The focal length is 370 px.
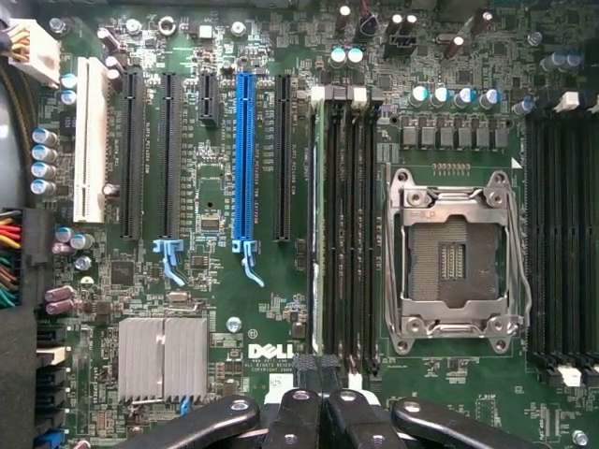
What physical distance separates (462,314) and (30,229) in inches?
9.00

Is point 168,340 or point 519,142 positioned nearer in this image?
point 168,340

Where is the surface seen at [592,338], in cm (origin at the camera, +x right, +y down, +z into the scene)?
(16.6, 6.2, 20.6)

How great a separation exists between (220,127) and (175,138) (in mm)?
25

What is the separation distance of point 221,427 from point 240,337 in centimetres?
12.3

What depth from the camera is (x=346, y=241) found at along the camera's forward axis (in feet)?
0.667

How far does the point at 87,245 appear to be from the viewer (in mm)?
196

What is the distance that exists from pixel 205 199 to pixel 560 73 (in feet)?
0.714

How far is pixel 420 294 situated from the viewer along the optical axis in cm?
20.3

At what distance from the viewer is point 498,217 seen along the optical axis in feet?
0.662

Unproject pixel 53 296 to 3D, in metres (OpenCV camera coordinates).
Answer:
(-0.126, 0.035, 0.188)

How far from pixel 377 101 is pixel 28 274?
195 mm

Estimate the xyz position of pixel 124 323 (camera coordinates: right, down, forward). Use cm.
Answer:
(-8.9, 4.9, 18.8)

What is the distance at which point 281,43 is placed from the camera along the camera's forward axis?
0.208m

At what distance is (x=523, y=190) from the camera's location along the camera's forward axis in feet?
0.692

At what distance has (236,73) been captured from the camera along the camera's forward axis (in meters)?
0.207

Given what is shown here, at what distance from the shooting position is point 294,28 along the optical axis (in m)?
0.208

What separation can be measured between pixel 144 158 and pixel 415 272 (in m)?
0.162

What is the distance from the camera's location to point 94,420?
0.198 m

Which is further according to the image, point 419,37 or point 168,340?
point 419,37
